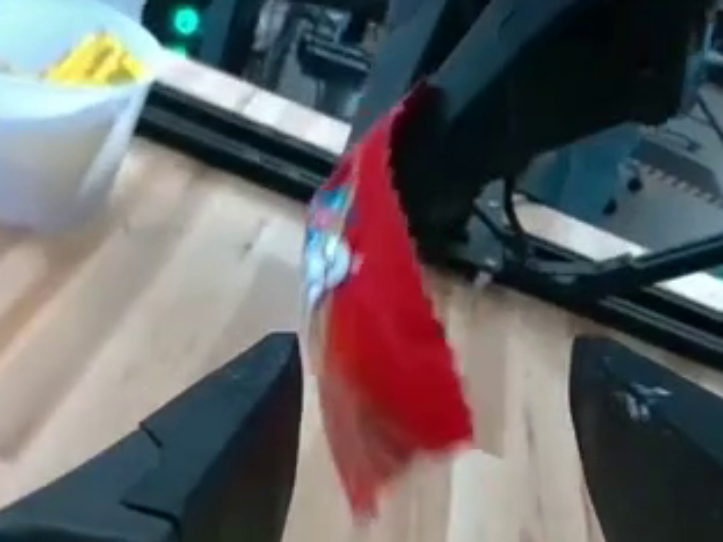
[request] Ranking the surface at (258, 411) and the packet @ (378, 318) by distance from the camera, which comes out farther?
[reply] The packet @ (378, 318).
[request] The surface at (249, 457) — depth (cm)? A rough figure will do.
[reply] 8 cm.
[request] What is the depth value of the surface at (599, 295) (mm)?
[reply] 649 mm.
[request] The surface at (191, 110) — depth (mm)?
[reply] 677 mm.
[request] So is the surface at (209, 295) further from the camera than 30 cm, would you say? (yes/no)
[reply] Yes.
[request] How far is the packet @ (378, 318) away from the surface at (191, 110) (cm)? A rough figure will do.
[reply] 61 cm.
